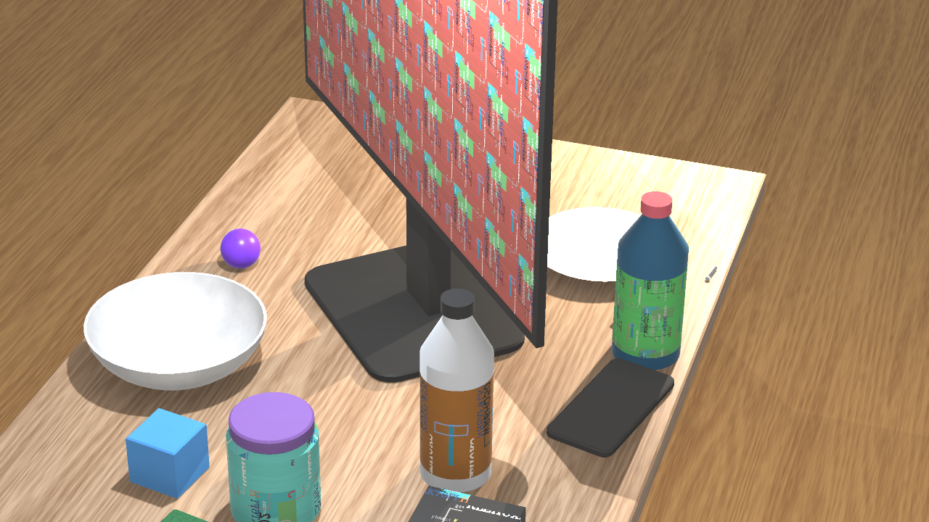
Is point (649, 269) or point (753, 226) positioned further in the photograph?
point (753, 226)

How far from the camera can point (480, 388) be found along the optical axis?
177.2cm

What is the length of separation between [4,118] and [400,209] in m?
2.343

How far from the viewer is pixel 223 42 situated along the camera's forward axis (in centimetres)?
471.5

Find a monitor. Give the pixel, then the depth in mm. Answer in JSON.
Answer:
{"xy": [451, 162], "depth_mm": 1871}

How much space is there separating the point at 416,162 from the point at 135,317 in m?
0.331

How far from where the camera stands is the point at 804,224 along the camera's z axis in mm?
4044

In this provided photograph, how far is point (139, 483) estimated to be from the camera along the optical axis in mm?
1826

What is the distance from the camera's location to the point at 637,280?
1940 millimetres

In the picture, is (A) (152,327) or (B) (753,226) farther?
(B) (753,226)

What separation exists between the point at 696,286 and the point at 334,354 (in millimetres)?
400

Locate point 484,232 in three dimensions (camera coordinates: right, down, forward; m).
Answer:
(0.018, -0.026, 1.835)

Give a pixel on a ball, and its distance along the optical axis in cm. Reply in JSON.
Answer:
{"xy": [240, 248], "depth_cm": 211.5}

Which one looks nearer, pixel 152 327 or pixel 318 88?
pixel 152 327

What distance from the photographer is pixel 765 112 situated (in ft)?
14.593

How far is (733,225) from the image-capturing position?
2.230 meters

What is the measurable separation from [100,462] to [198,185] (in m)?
2.328

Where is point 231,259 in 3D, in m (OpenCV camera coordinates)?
(-0.246, -0.001, 2.120)

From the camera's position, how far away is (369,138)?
2.067m
